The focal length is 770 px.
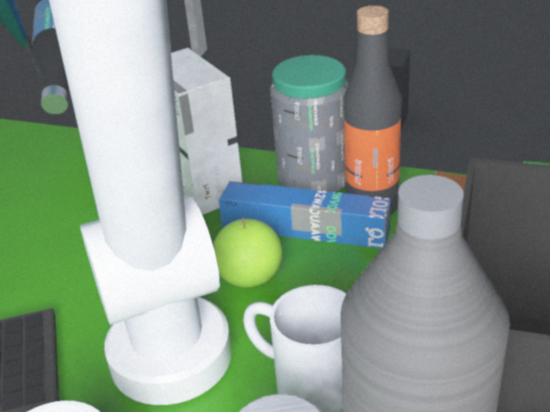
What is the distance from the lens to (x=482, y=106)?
2.568 metres

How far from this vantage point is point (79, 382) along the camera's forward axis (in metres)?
0.693

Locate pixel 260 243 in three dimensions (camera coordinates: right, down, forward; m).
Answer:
(-0.014, 0.037, 0.744)

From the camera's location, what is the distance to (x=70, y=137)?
41.55 inches

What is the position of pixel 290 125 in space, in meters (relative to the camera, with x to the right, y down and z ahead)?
(0.017, -0.088, 0.843)

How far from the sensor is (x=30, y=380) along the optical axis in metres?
0.676

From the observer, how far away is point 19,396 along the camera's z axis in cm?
66.3

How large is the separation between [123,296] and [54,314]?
0.195 m

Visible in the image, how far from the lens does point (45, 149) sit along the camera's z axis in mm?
1034

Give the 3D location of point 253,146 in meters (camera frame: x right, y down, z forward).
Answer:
(-0.068, -0.189, 2.459)

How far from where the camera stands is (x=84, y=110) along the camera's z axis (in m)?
0.471

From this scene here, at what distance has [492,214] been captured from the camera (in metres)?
0.657

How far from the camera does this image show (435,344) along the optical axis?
0.366 m

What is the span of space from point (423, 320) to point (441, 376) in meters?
0.029

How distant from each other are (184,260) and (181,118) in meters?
0.251
